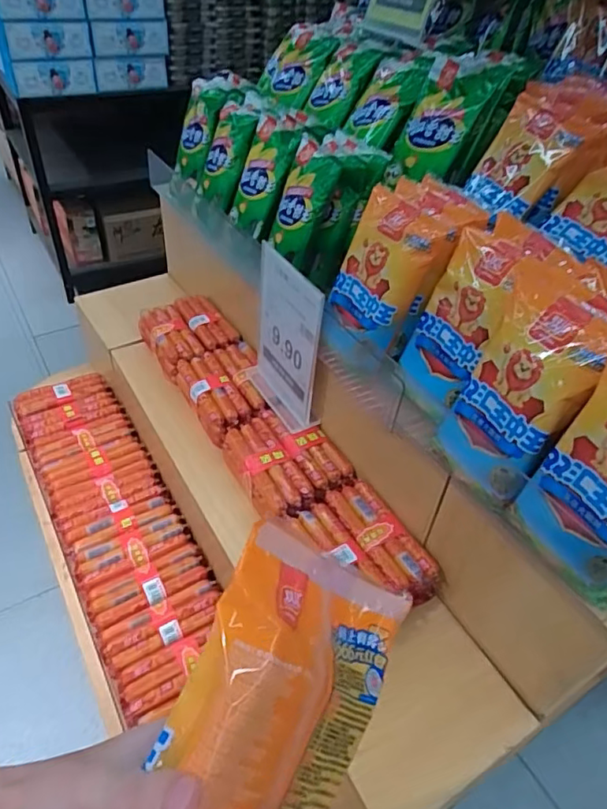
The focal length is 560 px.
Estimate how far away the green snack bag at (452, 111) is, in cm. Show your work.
Edges: (480, 53), (420, 179)
Real size ≈ 19.9 cm
Size in the image = √((480 − 420)² + (179 − 53)²) = 140 px
Depth = focal length × real size / size in the image = 560 × 19.9 / 140 = 79.6 cm
